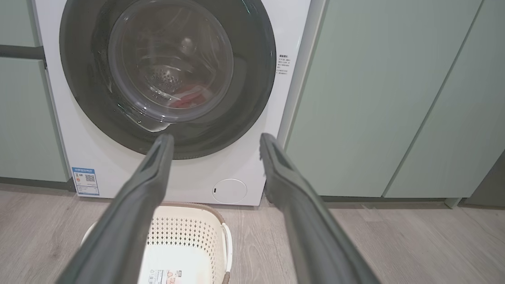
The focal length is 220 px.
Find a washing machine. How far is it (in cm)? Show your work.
Location: (170, 31)
Endpoints: (50, 81), (290, 81)
Apparent size = 290 - 50 = 240 px
Real size ≈ 60.1 cm
Depth = focal length × real size / apparent size = 220 × 60.1 / 240 = 55.1 cm
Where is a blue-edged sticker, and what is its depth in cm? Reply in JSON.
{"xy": [84, 174], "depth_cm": 67.4}
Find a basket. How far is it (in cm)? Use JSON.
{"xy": [189, 246], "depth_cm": 61.0}
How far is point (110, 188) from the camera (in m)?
0.703
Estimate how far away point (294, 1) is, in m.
0.487
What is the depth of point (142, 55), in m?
0.555
